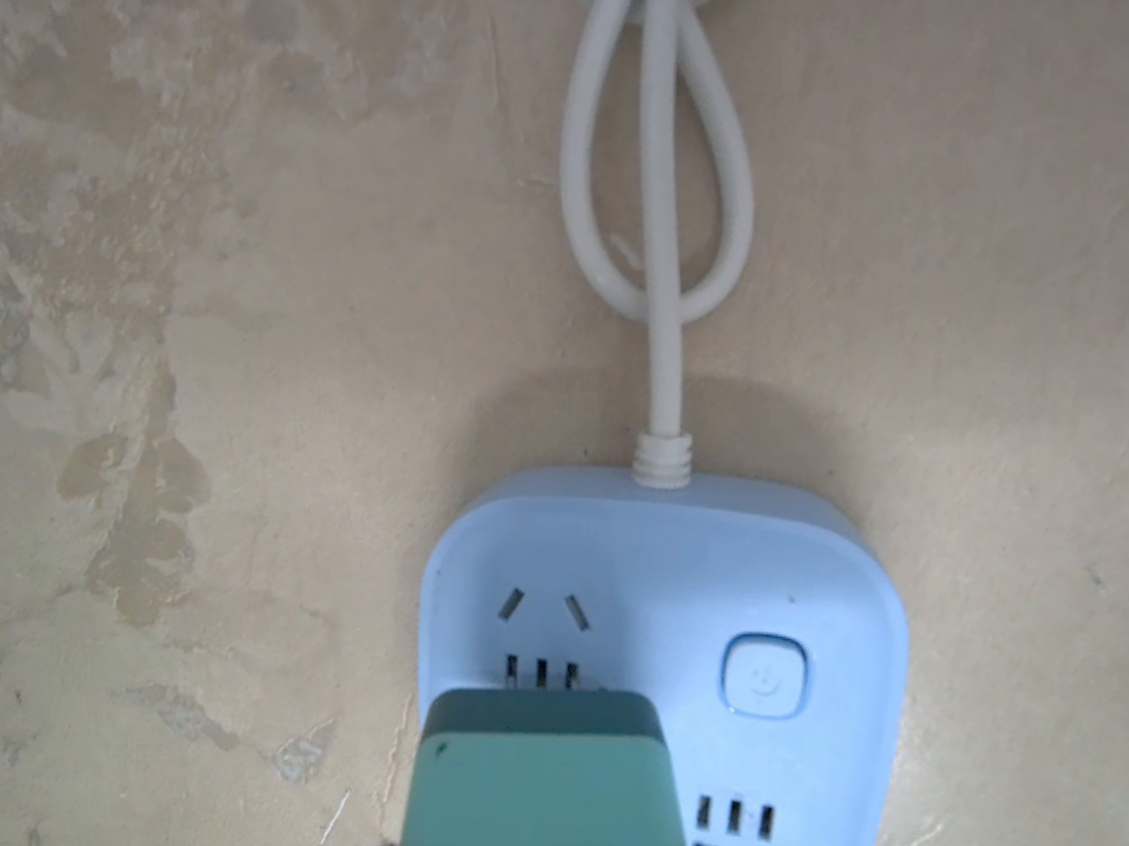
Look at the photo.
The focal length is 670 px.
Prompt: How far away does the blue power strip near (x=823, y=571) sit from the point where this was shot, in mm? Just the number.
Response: 122

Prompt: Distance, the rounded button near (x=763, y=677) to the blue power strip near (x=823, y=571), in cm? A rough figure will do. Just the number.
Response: 2

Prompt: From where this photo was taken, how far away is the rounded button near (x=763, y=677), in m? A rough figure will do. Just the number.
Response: 0.13

